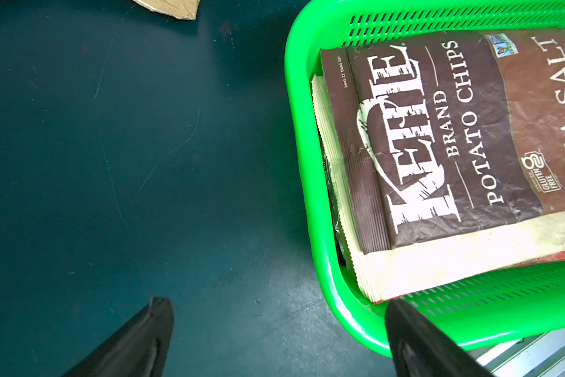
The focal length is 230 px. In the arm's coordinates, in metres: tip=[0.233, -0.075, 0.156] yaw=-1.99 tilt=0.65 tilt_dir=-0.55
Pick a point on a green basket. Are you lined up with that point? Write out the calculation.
Green basket: at (494, 307)
Going straight down, the gripper lands at: (266, 260)
Offset right in the picture ≈ 0.163 m
Offset up in the picture ≈ -0.022 m
Picture right, in the arm's axes = (cos(yaw), sin(yaw)) = (cos(-1.99), sin(-1.99)) = (-0.407, -0.913)
Picture up, in the arm's axes = (-sin(yaw), cos(yaw)) = (0.913, -0.407)
Move = offset right × picture right + offset up × picture up = 0.163 × (-0.407, -0.913) + (-0.022) × (0.913, -0.407) = (-0.086, -0.140) m
Target = tip + move = (0.233, -0.075) + (-0.086, -0.140) = (0.147, -0.215) m
Length of the move = √((-0.086)² + (-0.140)²) = 0.164 m
Lined up (within 0.02 m)? 0.164 ≥ 0.02, so no
